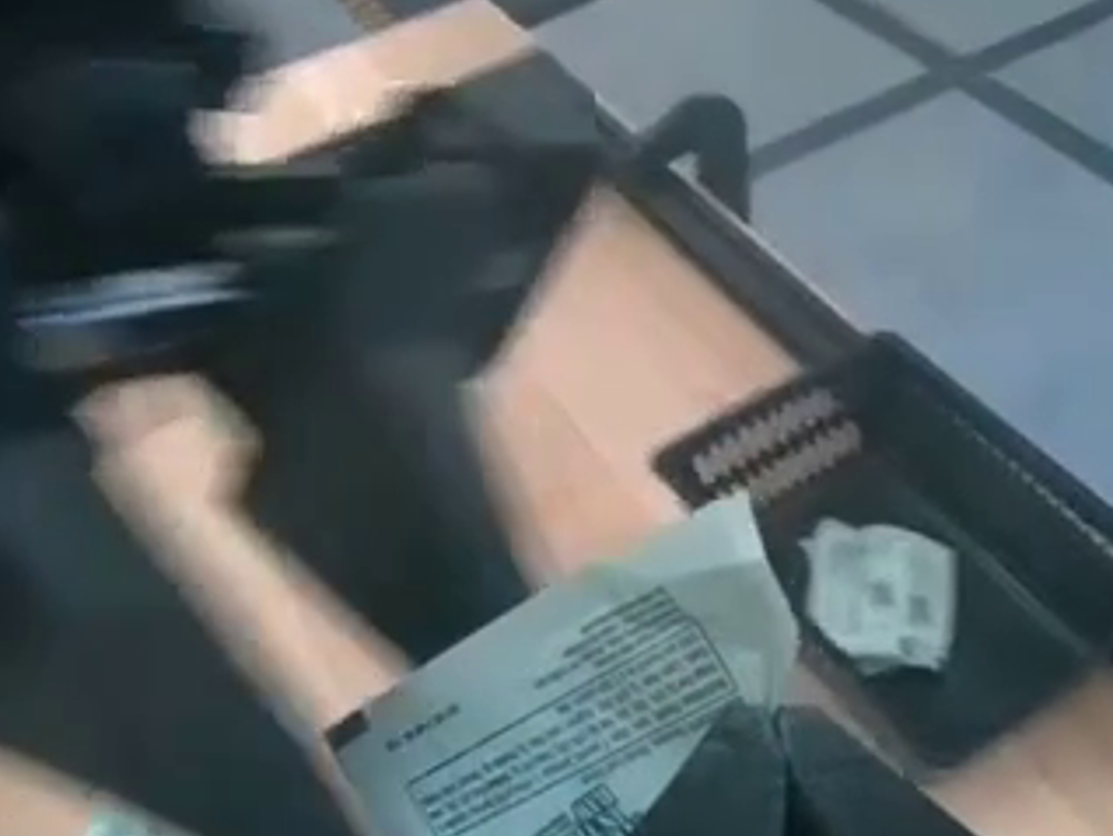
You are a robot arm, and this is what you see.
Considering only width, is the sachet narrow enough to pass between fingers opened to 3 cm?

No.

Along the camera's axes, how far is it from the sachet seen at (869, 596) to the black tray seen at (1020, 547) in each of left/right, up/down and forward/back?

Right by 5.7 cm, up by 1.8 cm, forward by 0.4 cm.

